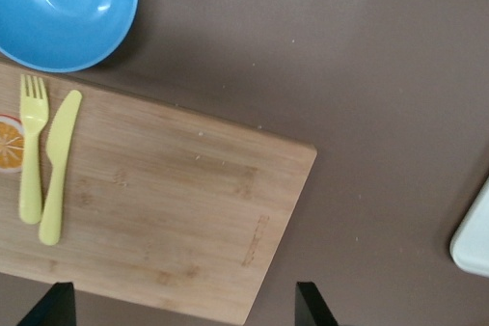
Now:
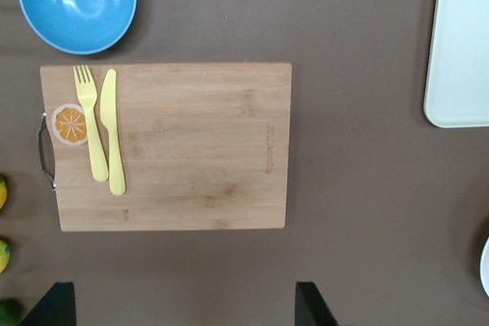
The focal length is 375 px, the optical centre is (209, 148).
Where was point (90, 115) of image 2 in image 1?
[32, 141]
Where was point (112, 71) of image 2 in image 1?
[77, 93]
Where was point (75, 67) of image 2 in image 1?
[25, 73]
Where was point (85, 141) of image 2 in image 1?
[18, 170]
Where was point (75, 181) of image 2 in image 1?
out of view
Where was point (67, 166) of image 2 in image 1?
out of view
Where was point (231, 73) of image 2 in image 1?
[237, 141]
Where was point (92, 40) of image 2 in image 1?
[55, 48]
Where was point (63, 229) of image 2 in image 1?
out of view
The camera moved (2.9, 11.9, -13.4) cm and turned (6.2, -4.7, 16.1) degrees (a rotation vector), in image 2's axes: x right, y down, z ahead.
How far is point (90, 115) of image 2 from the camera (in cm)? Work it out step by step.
In image 1: (32, 141)
Lens distortion: small
With the camera's turn undone = (32, 141) rotated by (-6.2, 4.7, -16.1) degrees = (77, 225)
Parallax in y = 225 − 115 = 110 px
Pixels from centre = 225 − 148 = 77 px
Depth = (focal length × move down − pixels from centre × move ahead) ÷ parallax = (375 × 11.9 − 77 × (-13.4)) ÷ 110 = (4462.5 − (-1031.8)) ÷ 110 = 5494.3 ÷ 110 = 49.9 cm
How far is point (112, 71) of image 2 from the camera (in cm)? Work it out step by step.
In image 1: (77, 93)
Lens distortion: small
With the camera's turn undone = (77, 93) rotated by (-6.2, 4.7, -16.1) degrees = (107, 168)
Parallax in y = 168 − 71 = 97 px
Pixels from centre = 168 − 148 = 20 px
Depth = (focal length × move down − pixels from centre × move ahead) ÷ parallax = (375 × 11.9 − 20 × (-13.4)) ÷ 97 = (4462.5 − (-268)) ÷ 97 = 4730.5 ÷ 97 = 48.8 cm
